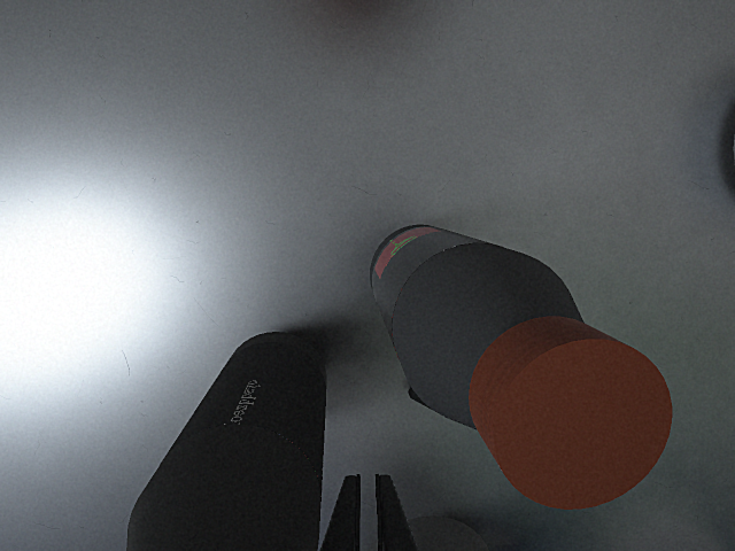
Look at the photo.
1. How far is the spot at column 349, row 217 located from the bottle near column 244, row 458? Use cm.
Around 12.0 cm, point to point.
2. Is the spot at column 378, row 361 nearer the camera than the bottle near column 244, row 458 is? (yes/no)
no
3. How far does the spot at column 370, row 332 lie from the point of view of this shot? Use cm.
Approximately 21.2 cm.
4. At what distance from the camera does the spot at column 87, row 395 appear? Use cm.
It's about 20.7 cm away.
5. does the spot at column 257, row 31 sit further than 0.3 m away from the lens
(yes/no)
no
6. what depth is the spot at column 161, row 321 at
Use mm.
About 203 mm from the camera.
